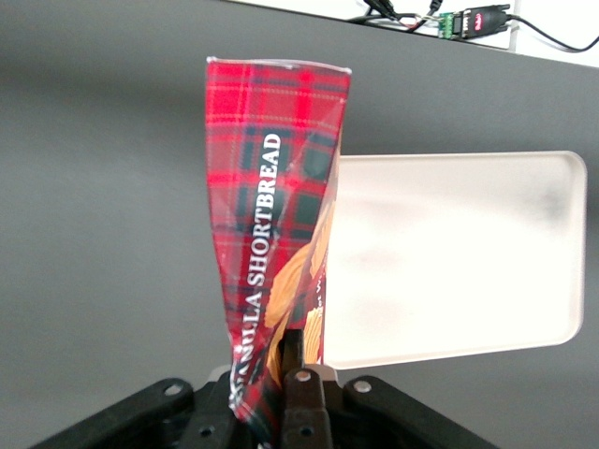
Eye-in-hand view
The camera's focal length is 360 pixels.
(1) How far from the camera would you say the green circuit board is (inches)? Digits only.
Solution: 18.5
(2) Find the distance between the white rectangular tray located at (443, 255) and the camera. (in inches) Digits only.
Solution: 18.8
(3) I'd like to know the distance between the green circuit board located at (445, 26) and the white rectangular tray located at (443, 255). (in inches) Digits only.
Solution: 11.8
